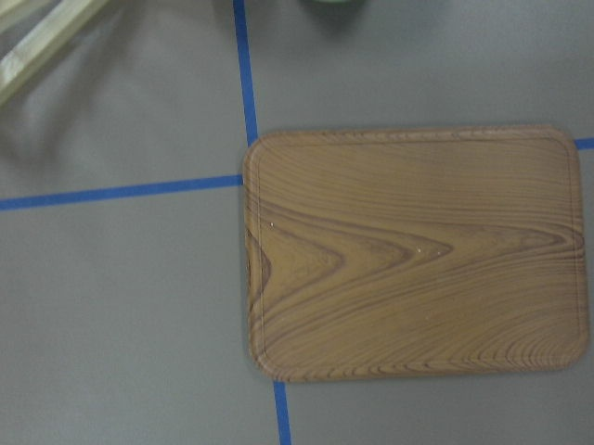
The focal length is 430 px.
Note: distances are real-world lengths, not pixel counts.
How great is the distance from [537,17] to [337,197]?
26.0 centimetres

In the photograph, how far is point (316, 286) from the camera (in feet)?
1.242

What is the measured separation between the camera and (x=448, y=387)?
38.5cm

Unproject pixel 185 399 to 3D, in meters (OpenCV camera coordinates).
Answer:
(-0.099, 0.153, 0.379)

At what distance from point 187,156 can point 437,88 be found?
23.8 centimetres

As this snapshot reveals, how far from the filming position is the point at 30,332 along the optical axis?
0.378 m

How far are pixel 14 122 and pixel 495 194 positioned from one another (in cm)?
43.4

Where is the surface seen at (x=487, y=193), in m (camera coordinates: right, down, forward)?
(0.168, -0.028, 0.382)

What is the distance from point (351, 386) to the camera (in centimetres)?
38.3

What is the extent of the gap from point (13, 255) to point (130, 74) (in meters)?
0.192

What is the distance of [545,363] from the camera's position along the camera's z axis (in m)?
0.382

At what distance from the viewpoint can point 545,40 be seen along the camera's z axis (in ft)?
1.327

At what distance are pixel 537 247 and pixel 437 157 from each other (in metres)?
0.119

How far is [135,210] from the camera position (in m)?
0.386

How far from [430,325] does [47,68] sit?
0.413 m

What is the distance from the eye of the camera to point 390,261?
1.244 feet

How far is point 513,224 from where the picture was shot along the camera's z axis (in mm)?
381

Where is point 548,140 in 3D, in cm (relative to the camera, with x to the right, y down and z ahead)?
(22.5, -7.6, 38.7)
